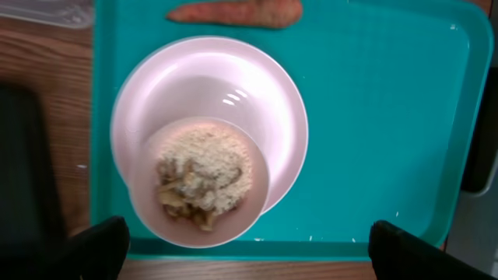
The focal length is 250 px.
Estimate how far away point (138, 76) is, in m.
0.226
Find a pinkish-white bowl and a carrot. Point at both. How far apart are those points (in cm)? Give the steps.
Pinkish-white bowl: pixel (179, 232), depth ≈ 23.3 cm
Carrot: pixel (272, 14), depth ≈ 22.6 cm
Difference across the image ≈ 21.6 cm
Depth difference = 23.3 − 22.6 = 0.7 cm
Straight-line distance = √(difference across the image² + depth difference²) = √(21.6² + 0.7²) = 21.6 cm
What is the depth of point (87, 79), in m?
0.236
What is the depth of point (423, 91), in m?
0.291
